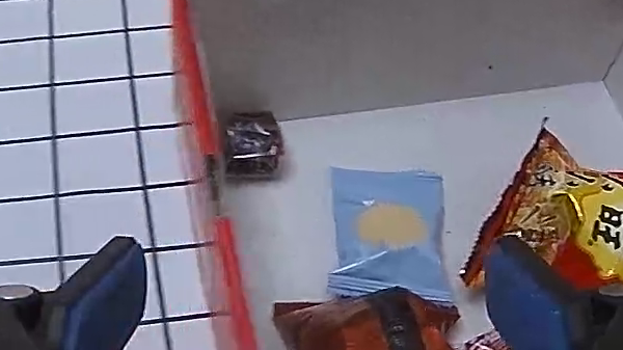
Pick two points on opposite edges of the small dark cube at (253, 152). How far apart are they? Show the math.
Physical size ≈ 3.6 cm
Endpoints: (253, 112), (253, 181)
Size in pixels = 181 - 112 = 69 px
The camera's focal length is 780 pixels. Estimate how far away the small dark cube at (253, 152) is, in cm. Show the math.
Depth = focal length · physical size / size in pixels = 780 · 3.6 / 69 = 40.7 cm
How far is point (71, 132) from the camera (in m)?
0.414
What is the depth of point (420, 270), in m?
0.358
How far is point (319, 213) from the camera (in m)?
0.399
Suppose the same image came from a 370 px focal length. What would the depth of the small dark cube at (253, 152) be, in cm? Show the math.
Depth = focal length · physical size / size in pixels = 370 · 3.6 / 69 = 19.3 cm
